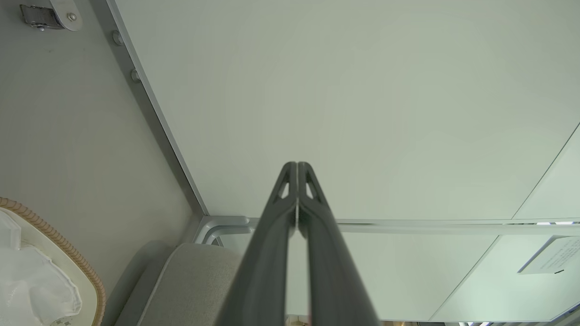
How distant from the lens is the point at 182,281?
1.904 feet

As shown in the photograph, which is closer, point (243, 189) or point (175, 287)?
point (175, 287)

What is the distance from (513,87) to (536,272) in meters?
0.880

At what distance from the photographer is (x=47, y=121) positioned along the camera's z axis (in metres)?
0.410

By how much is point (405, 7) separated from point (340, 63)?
0.153 m

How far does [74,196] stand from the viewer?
18.34 inches

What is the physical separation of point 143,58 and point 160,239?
21.21 inches

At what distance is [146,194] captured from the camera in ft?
2.214

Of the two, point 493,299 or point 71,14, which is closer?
point 71,14

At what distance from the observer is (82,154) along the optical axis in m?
0.482

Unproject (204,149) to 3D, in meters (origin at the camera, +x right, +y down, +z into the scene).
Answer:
(-0.256, -0.041, 0.690)

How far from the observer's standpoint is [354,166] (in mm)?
671

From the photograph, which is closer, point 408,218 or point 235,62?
point 235,62

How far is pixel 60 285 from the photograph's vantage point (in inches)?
13.61

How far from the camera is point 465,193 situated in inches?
26.74

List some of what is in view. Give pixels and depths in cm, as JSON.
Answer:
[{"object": "basket", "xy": [59, 243], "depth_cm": 31.3}]

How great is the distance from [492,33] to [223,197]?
0.832 metres

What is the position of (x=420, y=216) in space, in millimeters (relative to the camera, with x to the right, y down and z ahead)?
(441, 181, 769)
